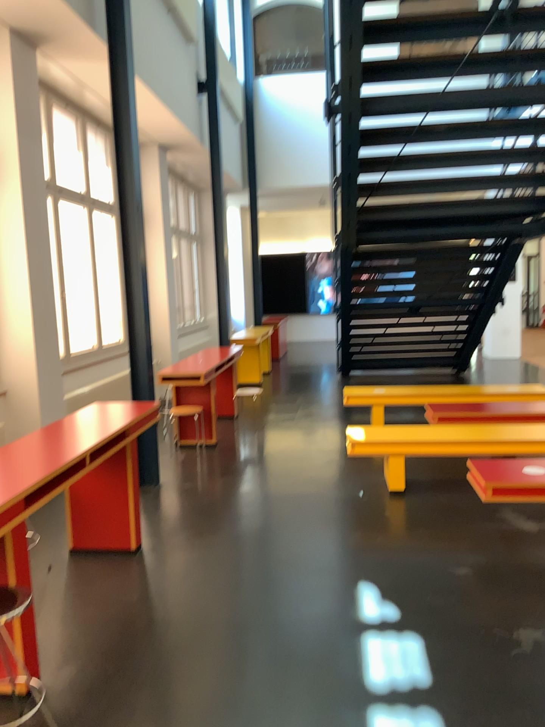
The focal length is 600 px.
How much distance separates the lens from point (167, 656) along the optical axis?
277 cm

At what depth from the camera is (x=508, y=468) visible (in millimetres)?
4090

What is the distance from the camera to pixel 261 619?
3.05 metres

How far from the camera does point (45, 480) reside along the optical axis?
268cm

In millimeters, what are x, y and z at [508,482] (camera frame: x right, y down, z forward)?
(1579, 848, 4031)

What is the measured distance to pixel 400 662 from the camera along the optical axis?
268 centimetres

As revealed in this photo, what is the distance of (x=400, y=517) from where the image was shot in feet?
14.1

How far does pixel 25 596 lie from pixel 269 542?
67.4 inches

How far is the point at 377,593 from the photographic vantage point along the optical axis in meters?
3.27

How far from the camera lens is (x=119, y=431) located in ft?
11.5

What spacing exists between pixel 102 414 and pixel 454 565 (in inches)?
89.3

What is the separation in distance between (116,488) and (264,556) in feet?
3.43

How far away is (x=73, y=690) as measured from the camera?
2566mm

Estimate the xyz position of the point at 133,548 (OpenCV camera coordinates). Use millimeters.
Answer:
(-893, 1247, 3916)

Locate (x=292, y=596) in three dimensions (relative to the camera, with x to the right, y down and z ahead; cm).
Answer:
(11, 130, 326)

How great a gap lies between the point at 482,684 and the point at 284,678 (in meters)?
0.83
